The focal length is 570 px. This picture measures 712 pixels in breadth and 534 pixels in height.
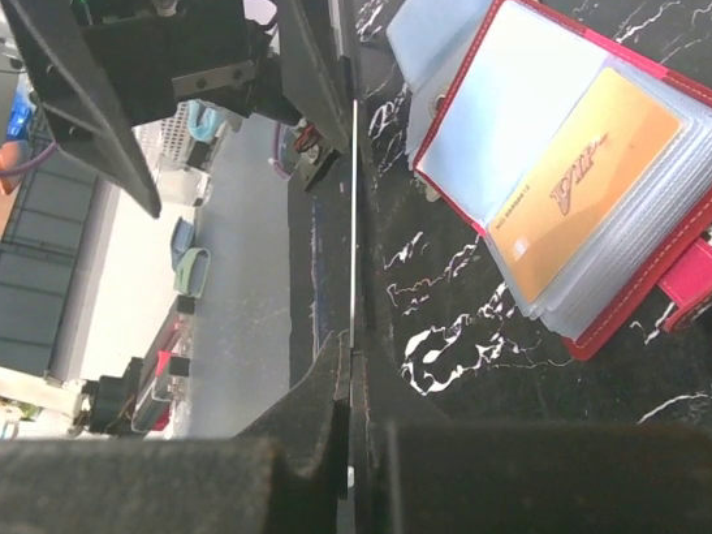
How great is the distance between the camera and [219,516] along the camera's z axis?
0.03m

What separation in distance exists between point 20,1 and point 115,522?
9.41 inches

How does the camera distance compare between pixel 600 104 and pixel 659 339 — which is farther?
pixel 600 104

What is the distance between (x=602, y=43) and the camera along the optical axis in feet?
0.77

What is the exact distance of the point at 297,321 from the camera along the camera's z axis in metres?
0.50

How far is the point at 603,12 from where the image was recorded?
25.7 cm

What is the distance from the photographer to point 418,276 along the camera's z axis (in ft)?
1.13

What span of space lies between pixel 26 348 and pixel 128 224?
713 millimetres

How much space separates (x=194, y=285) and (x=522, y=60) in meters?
0.72

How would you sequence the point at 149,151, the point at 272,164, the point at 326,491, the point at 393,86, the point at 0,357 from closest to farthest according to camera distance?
1. the point at 326,491
2. the point at 393,86
3. the point at 272,164
4. the point at 149,151
5. the point at 0,357

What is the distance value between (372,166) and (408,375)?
180 millimetres

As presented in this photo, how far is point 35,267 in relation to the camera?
233.7 cm

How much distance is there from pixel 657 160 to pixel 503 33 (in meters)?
0.11

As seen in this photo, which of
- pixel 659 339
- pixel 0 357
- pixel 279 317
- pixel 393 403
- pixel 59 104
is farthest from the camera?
pixel 0 357

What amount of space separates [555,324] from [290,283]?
347 mm

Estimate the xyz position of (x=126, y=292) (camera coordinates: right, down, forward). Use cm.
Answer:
(-98.8, 10.9, 243.7)

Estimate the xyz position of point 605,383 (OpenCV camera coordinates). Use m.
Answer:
(0.094, 0.044, 0.211)

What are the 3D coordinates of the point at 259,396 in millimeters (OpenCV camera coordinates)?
(-93, 125, 546)

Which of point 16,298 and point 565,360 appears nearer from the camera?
point 565,360

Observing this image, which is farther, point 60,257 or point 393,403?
point 60,257

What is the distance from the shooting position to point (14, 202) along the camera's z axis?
8.011 ft

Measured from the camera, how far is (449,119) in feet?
0.96

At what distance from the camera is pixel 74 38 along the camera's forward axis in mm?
220
